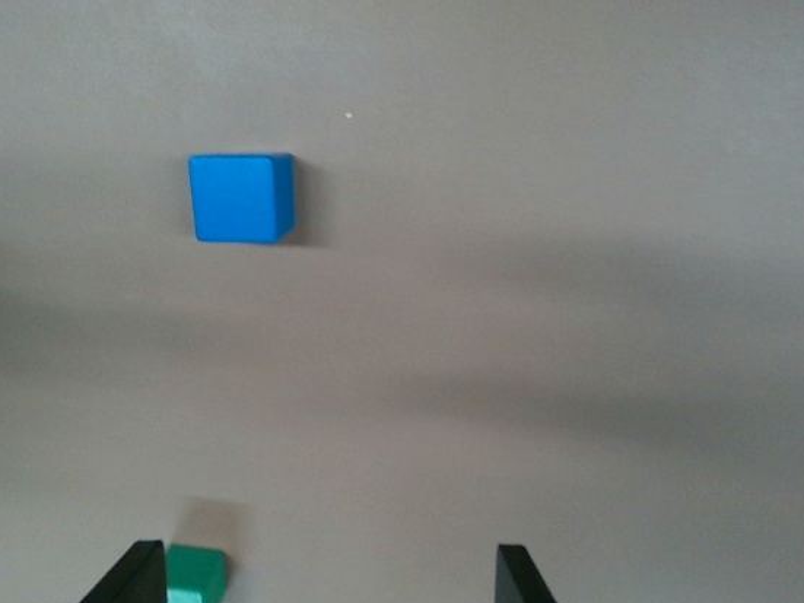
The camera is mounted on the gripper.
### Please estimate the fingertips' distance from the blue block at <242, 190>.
around 22.2 cm

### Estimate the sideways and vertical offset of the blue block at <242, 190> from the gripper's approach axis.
left: 6.1 cm / up: 13.2 cm

